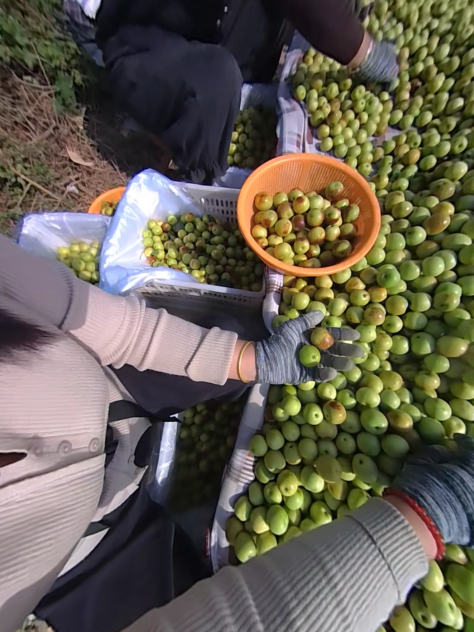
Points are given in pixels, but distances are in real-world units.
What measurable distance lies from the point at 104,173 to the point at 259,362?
52.80 inches

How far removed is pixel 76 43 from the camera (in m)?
1.145

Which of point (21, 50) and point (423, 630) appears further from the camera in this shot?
point (21, 50)

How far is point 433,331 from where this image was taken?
14.54 inches

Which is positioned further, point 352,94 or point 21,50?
point 21,50

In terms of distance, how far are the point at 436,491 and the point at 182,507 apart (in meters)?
0.586

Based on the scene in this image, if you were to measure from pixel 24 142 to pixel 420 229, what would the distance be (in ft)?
6.213

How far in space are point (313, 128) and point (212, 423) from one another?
885 mm

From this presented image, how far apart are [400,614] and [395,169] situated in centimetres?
84.1

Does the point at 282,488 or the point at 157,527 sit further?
the point at 157,527

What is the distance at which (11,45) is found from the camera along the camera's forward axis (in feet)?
3.715

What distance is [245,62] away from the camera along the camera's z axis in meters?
0.749

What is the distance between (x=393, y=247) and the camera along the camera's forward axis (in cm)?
40.9

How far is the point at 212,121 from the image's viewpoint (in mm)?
571

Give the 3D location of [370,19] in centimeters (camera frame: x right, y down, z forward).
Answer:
(40.6, -90.0, 66.2)

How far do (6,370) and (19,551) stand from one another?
0.116 meters

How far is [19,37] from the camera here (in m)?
1.120

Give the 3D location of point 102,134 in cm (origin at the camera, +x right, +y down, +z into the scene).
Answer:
(-73.0, -98.6, 118.5)

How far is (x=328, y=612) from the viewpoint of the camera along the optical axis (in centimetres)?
17.3

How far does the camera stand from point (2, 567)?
5.10 inches

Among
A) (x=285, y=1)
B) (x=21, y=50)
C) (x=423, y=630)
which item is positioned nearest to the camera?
(x=423, y=630)

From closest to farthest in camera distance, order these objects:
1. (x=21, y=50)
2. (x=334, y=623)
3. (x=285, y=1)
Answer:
(x=334, y=623) < (x=285, y=1) < (x=21, y=50)

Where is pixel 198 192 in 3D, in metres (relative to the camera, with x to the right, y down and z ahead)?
(-0.123, -0.392, 0.695)
